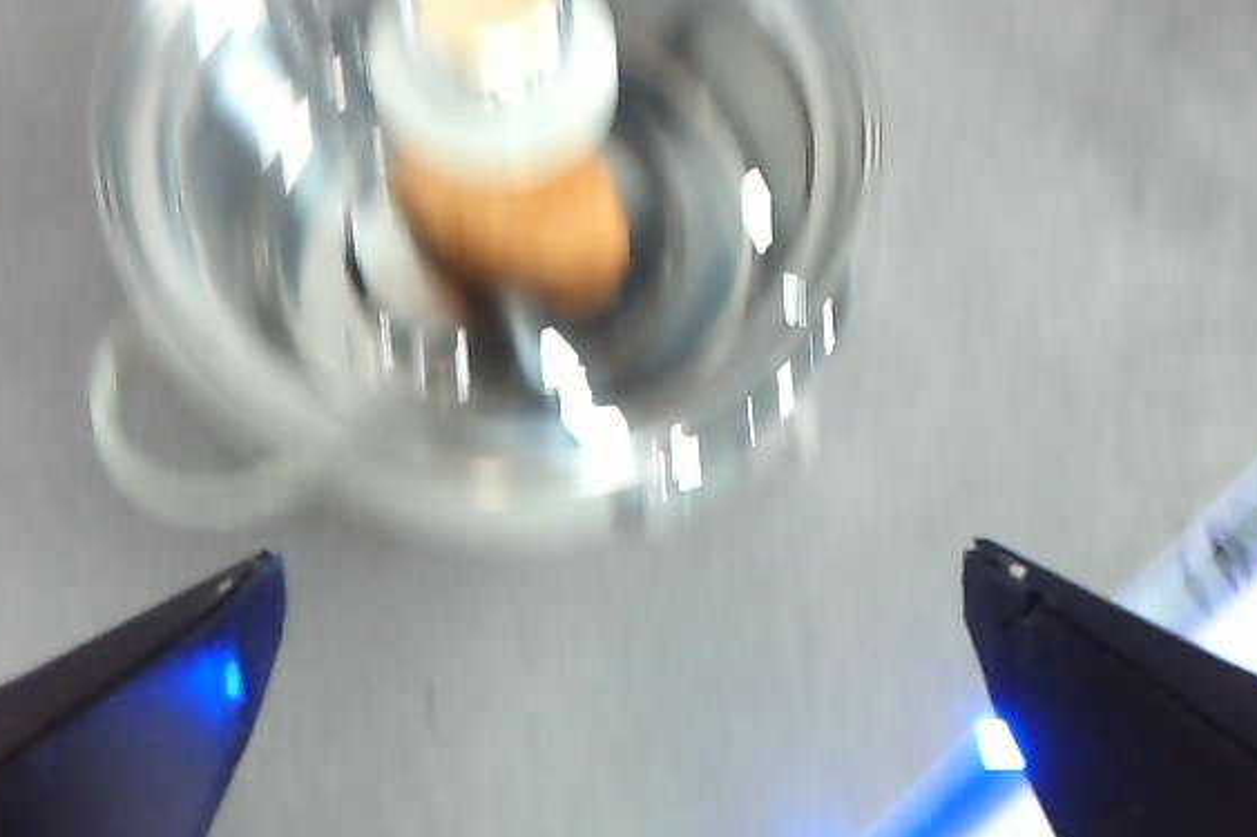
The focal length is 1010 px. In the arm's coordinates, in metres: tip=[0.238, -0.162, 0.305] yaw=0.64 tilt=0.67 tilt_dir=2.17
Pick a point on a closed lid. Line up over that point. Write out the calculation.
Closed lid: pixel (733, 172)
Going straight down, the gripper lands at: (609, 674)
Error right in the image ≈ 0.051 m
Error up in the image ≈ 0.195 m
Image right, in the arm's axes = (cos(yaw), sin(yaw)) = (cos(0.64), sin(0.64)) = (0.802, 0.597)
Image up, in the arm's axes = (-sin(yaw), cos(yaw)) = (-0.597, 0.802)
Move = error right × image right + error up × image up = 0.051 × (0.802, 0.597) + 0.195 × (-0.597, 0.802) = (-0.076, 0.187) m
Goal = tip + move = (0.238, -0.162) + (-0.076, 0.187) = (0.162, 0.025) m
Length of the move = √((-0.076)² + 0.187²) = 0.202 m
Lined up before the move (within 0.02 m)? 0.202 ≥ 0.02, so no
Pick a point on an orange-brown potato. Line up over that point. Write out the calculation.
Orange-brown potato: pixel (523, 228)
Going straight down, the gripper lands at: (609, 674)
Error right in the image ≈ -0.030 m
Error up in the image ≈ 0.147 m
Image right, in the arm's axes = (cos(yaw), sin(yaw)) = (cos(0.64), sin(0.64)) = (0.802, 0.597)
Image up, in the arm's axes = (-sin(yaw), cos(yaw)) = (-0.597, 0.802)
Move = error right × image right + error up × image up = -0.030 × (0.802, 0.597) + 0.147 × (-0.597, 0.802) = (-0.112, 0.100) m
Goal = tip + move = (0.238, -0.162) + (-0.112, 0.100) = (0.126, -0.062) m
Length of the move = √((-0.112)² + 0.100²) = 0.150 m
Lined up before the move (within 0.02 m)? 0.150 ≥ 0.02, so no
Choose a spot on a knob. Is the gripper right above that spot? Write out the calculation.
Knob: pixel (492, 43)
Going straight down, the gripper lands at: (609, 674)
Error right in the image ≈ -0.032 m
Error up in the image ≈ 0.152 m
Image right, in the arm's axes = (cos(yaw), sin(yaw)) = (cos(0.64), sin(0.64)) = (0.802, 0.597)
Image up, in the arm's axes = (-sin(yaw), cos(yaw)) = (-0.597, 0.802)
Move = error right × image right + error up × image up = -0.032 × (0.802, 0.597) + 0.152 × (-0.597, 0.802) = (-0.116, 0.103) m
Goal = tip + move = (0.238, -0.162) + (-0.116, 0.103) = (0.122, -0.059) m
Length of the move = √((-0.116)² + 0.103²) = 0.155 m
Lined up (within 0.02 m)? 0.155 ≥ 0.02, so no
